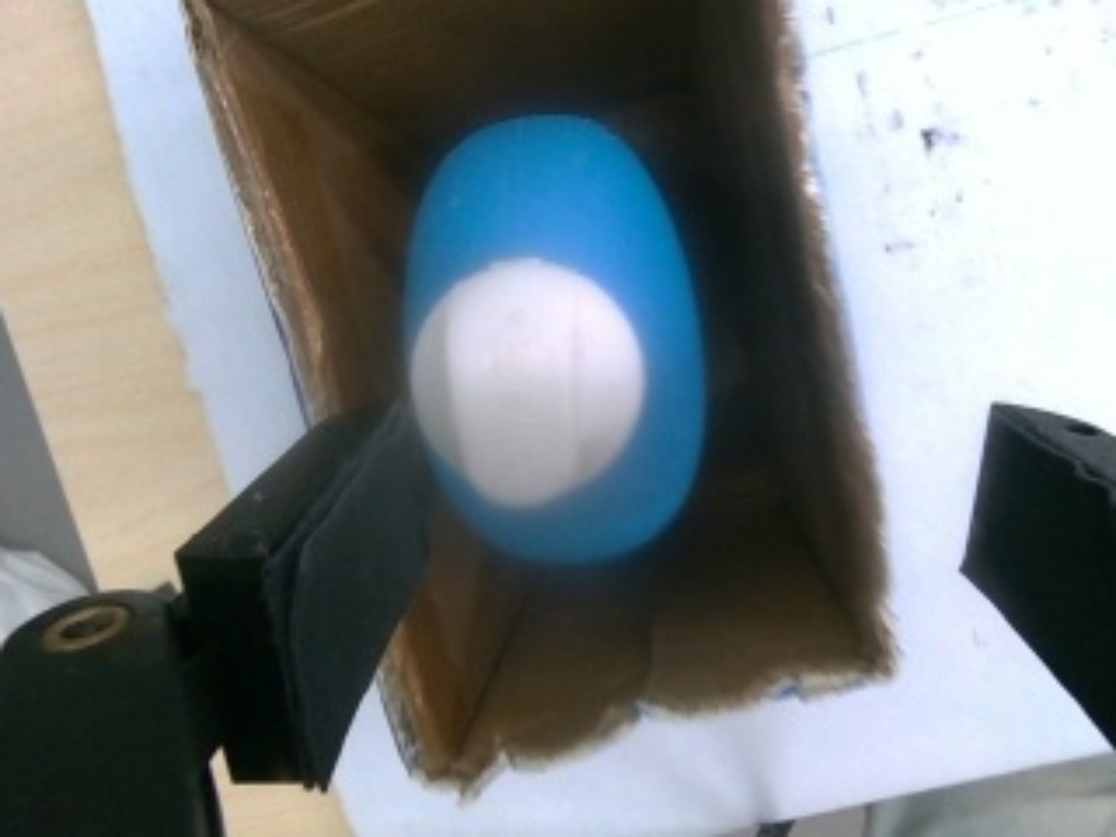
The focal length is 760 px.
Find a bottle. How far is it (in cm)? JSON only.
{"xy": [664, 333], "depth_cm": 12.6}
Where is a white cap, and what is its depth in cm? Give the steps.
Pixel: (528, 388)
Opposite edges: (447, 297), (612, 462)
Size in the image = sqrt((612 - 447)^2 + (462 - 297)^2) = 233 px
Real size ≈ 3.2 cm
Distance from the camera = focal length * real size / size in the image = 760 * 3.2 / 233 = 10.4 cm
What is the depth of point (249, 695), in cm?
6.7
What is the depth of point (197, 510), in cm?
32.9
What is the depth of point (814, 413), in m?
0.159
